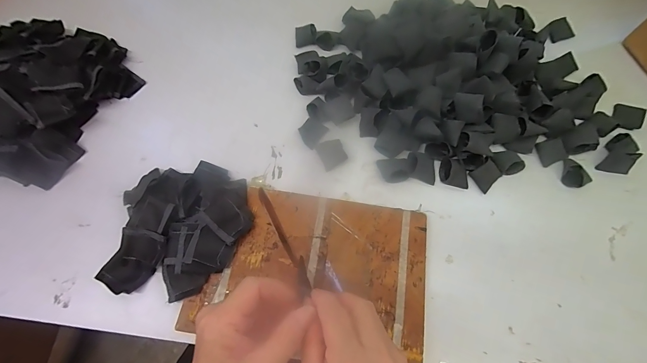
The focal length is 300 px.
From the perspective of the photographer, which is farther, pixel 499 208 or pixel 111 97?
pixel 111 97

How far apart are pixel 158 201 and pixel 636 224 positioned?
24.36 inches

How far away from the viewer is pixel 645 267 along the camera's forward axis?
1.217ft

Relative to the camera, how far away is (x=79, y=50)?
16.75 inches

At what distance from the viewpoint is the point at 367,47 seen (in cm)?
47.9

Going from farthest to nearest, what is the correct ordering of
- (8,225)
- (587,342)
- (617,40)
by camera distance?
(617,40)
(8,225)
(587,342)

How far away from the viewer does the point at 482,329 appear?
0.346 m

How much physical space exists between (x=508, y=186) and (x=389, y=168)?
165mm

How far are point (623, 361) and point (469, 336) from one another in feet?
0.575

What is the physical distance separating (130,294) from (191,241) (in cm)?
9.4

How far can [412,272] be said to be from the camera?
0.355 m

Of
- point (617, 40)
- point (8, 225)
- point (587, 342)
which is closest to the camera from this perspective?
point (587, 342)

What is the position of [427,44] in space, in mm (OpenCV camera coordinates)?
(146, -193, 418)

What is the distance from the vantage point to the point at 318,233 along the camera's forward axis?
370 mm

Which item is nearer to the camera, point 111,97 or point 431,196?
point 431,196

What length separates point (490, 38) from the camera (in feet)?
1.304

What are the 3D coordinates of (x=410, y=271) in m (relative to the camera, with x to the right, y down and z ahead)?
(0.103, 0.108, 0.355)

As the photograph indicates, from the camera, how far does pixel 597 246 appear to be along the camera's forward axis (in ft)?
1.263

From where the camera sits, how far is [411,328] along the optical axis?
0.332 meters

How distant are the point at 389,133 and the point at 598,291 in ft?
1.052

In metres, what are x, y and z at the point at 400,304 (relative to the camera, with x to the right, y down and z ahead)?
(0.088, 0.141, 0.340)

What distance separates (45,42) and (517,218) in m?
0.715

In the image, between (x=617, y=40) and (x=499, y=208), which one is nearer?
(x=499, y=208)
